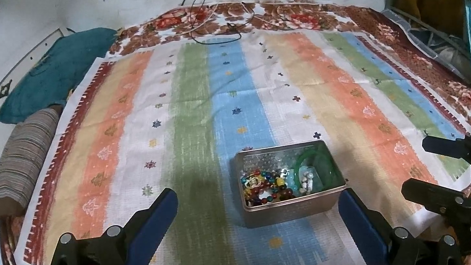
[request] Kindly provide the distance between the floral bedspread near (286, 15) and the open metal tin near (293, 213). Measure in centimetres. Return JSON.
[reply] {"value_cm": 93.9}
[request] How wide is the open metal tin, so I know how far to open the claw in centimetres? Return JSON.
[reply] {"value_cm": 11.1}
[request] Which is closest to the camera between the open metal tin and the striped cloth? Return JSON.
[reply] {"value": "open metal tin"}
